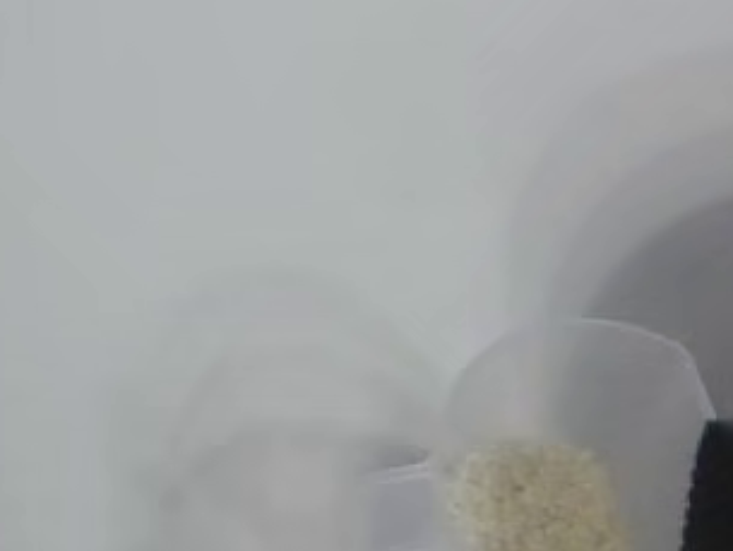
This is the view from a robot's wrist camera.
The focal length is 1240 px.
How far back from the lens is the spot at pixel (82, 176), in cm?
Roughly 37.1 centimetres.
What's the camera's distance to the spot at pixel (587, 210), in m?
Depth: 0.388 metres.
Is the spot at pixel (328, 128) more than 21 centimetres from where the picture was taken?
Yep
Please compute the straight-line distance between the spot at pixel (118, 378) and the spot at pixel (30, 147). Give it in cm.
Looks like 8.4 centimetres.
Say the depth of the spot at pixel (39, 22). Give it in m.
About 0.402 metres.
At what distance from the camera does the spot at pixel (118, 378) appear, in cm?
The camera is 33.8 centimetres from the spot at pixel (118, 378).
